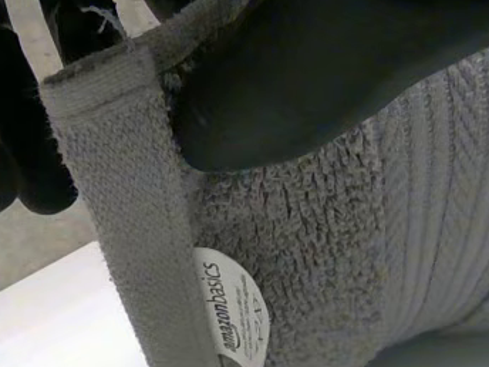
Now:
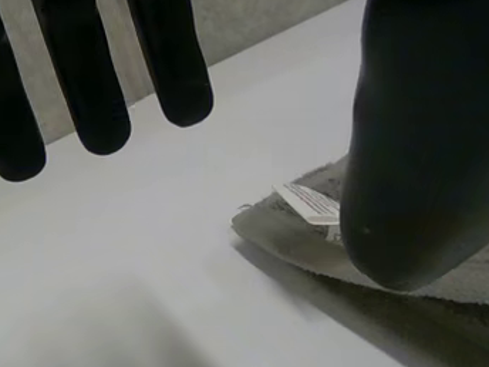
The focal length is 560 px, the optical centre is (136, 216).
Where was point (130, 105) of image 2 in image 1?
hidden
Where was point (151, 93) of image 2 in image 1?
hidden
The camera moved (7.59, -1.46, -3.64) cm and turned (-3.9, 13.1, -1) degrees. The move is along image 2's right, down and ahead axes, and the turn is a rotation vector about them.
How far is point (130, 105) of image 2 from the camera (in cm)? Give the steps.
Same point in image 1: hidden, so can't triangulate
Estimated depth ≈ 69.2 cm
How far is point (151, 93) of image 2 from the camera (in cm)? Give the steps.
Same point in image 1: hidden, so can't triangulate
Estimated depth ≈ 70.2 cm
